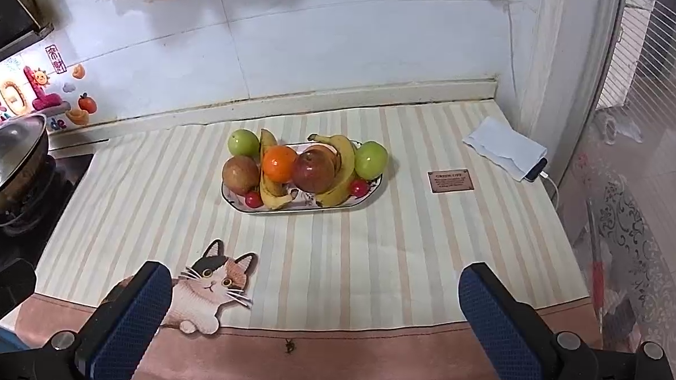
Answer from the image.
How far back from the lens is the brown fruit at <238, 172>?

Close to 0.569m.

From where this photo was taken, how far away is the oval plate?

About 0.569m from the camera.

How far should the jaws open to grab the brown fruit at <238, 172>?

My estimate is 0.061m.

What depth does the camera see the white cloth at <514, 152> at?

Approximately 0.570m.

depth of the small brown card

Close to 0.577m.

What's the distance between the oval plate at <302, 203> and the white cloth at <514, 152>?

It's about 0.395m.

